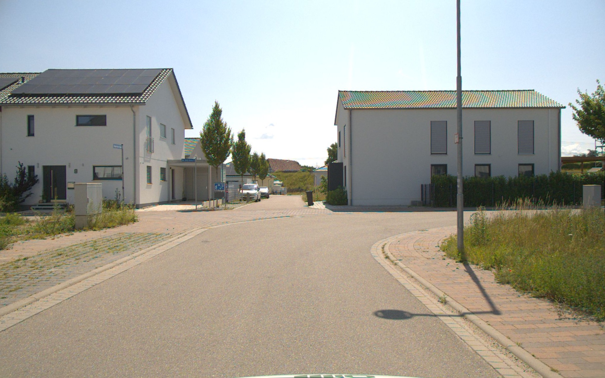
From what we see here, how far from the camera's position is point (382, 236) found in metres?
16.4

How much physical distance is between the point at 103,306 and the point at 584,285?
602cm

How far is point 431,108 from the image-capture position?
109 feet

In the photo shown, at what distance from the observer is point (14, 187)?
1201 inches

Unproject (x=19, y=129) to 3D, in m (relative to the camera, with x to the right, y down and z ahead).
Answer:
(-17.32, -3.23, 30.61)

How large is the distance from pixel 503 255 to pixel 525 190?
2293 centimetres

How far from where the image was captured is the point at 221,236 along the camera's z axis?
50.5 feet

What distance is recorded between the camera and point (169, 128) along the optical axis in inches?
1471

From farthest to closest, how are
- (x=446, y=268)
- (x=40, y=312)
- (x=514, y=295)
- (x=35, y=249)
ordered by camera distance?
(x=35, y=249) → (x=446, y=268) → (x=514, y=295) → (x=40, y=312)

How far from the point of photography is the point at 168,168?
3685cm

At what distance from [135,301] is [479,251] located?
7.23m

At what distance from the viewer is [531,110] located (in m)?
33.2

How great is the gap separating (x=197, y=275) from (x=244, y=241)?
5468 mm

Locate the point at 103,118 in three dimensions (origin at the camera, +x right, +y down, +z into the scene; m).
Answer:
(-13.65, -4.27, 34.03)

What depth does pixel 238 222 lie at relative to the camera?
67.8 feet

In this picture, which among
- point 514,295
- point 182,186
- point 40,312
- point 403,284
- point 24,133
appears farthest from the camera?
point 182,186

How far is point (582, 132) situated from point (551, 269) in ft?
60.3

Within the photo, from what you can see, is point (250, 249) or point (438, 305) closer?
point (438, 305)

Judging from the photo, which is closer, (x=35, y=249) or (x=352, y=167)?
(x=35, y=249)

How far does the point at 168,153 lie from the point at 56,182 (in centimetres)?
844

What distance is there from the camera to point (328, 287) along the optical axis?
7.86 metres

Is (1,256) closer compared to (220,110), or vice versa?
(1,256)

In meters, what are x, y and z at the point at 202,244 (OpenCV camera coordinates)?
(-2.71, 1.45, 13.14)
